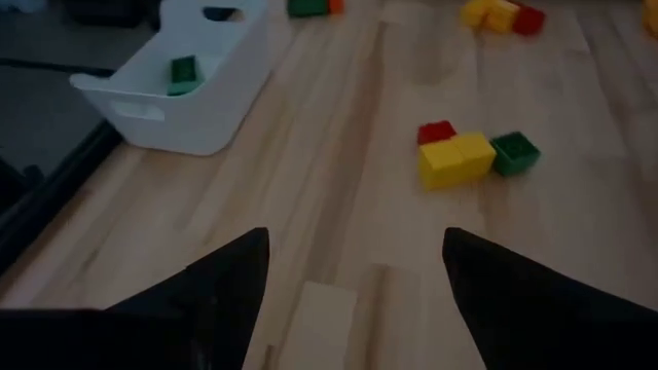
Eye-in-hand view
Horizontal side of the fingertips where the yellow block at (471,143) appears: right
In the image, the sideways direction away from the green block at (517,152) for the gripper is left.
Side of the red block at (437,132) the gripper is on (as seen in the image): left
